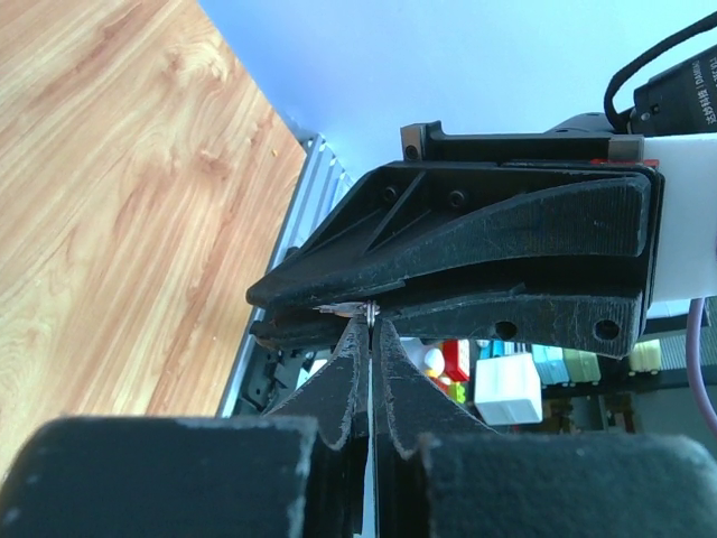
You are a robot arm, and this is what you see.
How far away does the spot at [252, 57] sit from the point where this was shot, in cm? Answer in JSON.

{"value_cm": 63}

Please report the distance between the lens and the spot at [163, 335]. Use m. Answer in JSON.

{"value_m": 0.41}

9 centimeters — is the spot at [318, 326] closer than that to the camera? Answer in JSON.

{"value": false}

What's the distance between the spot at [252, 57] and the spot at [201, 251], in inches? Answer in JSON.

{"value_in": 12}

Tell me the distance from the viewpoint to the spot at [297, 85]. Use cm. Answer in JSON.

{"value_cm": 66}

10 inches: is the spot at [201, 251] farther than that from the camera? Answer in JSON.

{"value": true}

